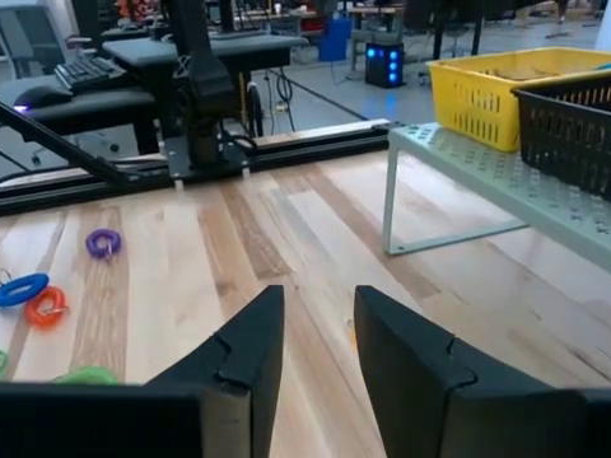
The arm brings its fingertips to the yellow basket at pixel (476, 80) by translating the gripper 14.2 cm to the right, 5.3 cm up and 24.8 cm forward.
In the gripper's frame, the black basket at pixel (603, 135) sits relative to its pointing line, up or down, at 2.5 cm up.
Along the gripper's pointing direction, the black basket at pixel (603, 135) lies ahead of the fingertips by 14.1 cm.
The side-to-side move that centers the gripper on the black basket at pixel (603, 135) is 17.2 cm to the right.
